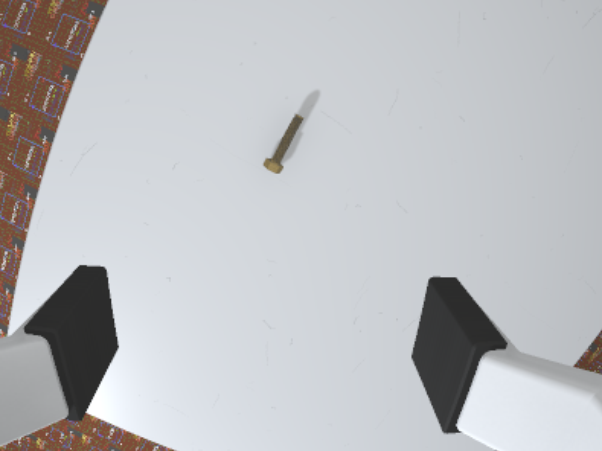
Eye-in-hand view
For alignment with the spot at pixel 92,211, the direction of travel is left.
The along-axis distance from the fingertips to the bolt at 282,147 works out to 9.0 inches.
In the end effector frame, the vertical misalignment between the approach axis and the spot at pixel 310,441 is 12.2 inches down.
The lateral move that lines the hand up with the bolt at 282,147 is 0.3 inches right.
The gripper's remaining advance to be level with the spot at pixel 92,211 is 9.4 inches.
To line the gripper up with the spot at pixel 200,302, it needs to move 2.4 inches left.
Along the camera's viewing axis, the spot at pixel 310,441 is 16.9 inches out.
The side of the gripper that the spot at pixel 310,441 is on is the right.
